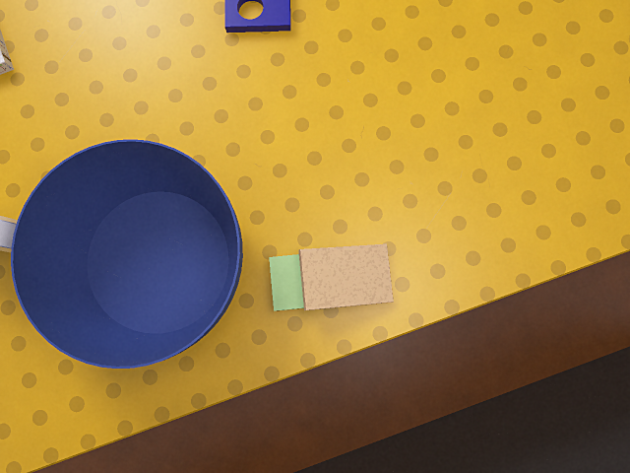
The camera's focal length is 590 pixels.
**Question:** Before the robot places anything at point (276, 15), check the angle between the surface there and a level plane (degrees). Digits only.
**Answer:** 0

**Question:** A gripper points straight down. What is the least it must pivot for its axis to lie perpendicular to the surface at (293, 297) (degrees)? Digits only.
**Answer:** 0

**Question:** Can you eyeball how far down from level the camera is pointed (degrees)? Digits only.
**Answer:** 82

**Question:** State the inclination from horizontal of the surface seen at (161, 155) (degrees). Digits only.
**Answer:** 83

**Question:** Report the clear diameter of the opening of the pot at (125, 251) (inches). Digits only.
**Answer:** 8.4

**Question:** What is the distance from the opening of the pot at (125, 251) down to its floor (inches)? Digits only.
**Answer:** 4.3

